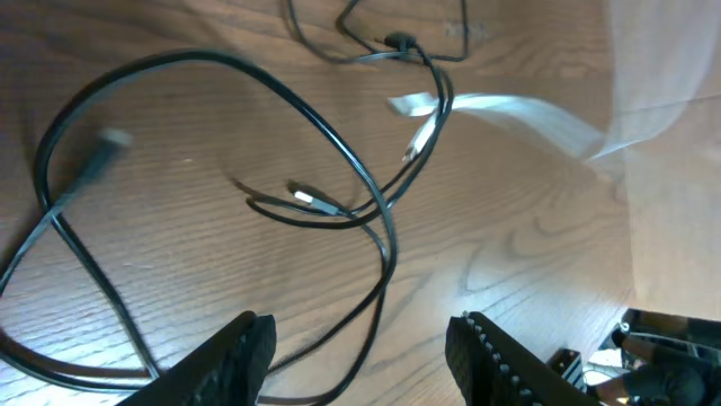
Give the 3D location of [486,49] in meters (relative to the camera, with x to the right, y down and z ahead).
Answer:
(0.138, -0.172, 0.407)

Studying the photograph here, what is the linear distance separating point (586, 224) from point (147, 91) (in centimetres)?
63.2

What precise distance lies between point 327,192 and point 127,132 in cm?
12.7

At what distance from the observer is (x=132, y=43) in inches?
7.43

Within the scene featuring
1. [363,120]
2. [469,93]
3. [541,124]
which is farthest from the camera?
[541,124]

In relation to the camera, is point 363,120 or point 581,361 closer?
point 363,120

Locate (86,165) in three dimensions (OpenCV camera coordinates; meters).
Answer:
(-0.134, -0.018, 0.175)

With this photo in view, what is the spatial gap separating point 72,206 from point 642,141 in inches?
34.27

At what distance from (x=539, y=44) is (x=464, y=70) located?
190mm

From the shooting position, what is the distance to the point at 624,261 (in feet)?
2.381

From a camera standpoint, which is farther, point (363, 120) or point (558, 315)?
point (558, 315)

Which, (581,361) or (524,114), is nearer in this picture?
(524,114)

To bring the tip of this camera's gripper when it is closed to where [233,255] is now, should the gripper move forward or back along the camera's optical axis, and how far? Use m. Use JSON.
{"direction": "forward", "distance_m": 0.126}

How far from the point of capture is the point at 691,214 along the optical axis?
672 millimetres

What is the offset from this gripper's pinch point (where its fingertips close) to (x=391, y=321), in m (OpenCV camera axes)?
(0.025, 0.065, 0.210)

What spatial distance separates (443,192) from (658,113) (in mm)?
597

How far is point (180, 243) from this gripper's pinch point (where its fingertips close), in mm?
147

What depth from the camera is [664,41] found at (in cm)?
65.4

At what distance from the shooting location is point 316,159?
10.26 inches

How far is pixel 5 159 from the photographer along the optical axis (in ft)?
0.516

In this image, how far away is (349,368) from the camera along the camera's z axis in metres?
0.276

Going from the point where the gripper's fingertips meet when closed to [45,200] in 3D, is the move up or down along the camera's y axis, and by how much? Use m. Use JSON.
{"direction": "up", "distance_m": 0.035}

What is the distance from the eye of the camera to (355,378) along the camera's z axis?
0.280 m

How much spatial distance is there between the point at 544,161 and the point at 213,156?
43.9cm

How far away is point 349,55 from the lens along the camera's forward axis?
0.282 meters

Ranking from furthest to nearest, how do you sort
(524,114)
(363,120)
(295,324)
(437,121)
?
(524,114) > (437,121) > (363,120) > (295,324)

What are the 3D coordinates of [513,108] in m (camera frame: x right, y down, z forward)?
(0.183, -0.115, 0.444)
